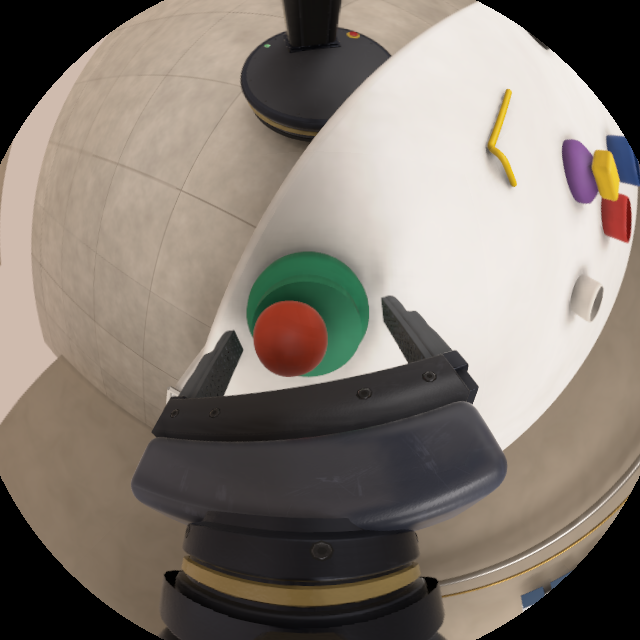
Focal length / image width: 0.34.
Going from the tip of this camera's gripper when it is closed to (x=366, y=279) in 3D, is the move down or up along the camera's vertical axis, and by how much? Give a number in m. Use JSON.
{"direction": "up", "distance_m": 0.037}

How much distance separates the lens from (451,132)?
108 mm

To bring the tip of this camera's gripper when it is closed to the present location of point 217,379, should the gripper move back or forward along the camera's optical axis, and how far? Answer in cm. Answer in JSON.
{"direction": "back", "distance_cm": 3.9}

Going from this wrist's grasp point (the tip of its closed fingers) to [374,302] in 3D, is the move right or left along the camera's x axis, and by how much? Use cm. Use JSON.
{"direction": "right", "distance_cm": 5.6}

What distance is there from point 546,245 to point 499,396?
255mm

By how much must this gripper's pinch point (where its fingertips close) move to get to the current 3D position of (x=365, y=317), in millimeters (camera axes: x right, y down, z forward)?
(44, -6, 4)

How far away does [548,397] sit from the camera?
0.310m

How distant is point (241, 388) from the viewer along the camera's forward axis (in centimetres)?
22.5

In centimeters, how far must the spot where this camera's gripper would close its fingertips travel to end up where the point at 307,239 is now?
6.6

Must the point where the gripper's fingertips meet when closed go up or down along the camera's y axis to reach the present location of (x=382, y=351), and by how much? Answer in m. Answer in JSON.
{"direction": "down", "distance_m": 0.027}

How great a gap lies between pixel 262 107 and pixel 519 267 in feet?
2.664

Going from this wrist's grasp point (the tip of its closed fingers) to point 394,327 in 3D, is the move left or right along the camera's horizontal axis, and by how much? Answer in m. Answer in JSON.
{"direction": "right", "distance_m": 0.054}

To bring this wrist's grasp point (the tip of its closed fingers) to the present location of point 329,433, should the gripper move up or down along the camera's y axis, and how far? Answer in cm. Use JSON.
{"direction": "down", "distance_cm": 2.6}

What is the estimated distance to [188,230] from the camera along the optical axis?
33.33 inches

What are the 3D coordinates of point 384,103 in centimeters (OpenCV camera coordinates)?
(5.1, -17.1, 10.2)

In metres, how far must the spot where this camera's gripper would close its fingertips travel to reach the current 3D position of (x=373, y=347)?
0.080

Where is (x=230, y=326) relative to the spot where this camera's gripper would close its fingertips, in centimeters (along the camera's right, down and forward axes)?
(-7.4, 0.2, 3.3)

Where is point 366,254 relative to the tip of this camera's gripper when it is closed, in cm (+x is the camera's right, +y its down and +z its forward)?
(4.6, -5.6, 0.6)

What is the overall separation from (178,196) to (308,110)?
2.372 ft

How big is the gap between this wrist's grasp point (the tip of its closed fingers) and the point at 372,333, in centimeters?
7.1
